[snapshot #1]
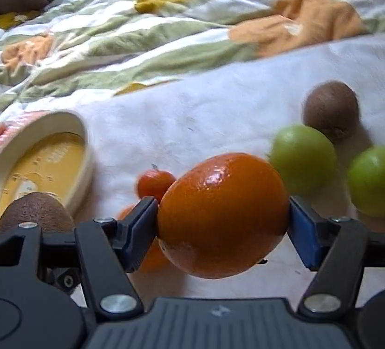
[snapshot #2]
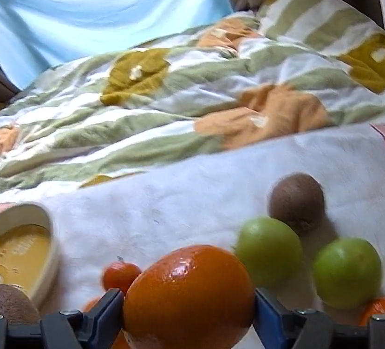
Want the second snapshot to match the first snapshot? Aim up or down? down
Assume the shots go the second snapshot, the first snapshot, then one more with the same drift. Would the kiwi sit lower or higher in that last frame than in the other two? higher
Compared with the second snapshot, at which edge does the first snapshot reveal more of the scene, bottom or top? bottom
